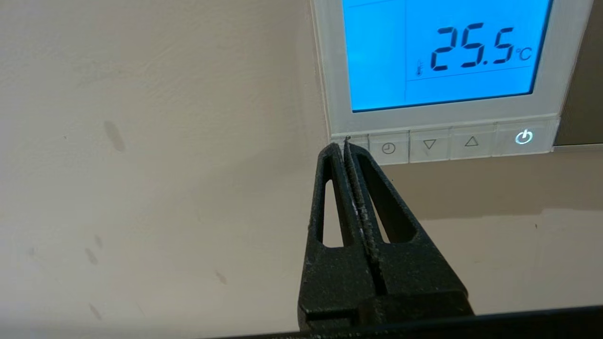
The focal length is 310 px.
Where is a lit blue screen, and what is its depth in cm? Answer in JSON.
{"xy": [443, 52], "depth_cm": 9.9}
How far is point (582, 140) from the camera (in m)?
0.12
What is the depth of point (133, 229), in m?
0.18
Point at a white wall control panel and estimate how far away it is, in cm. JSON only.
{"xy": [330, 70], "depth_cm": 10.7}
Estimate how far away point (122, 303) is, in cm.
22.2
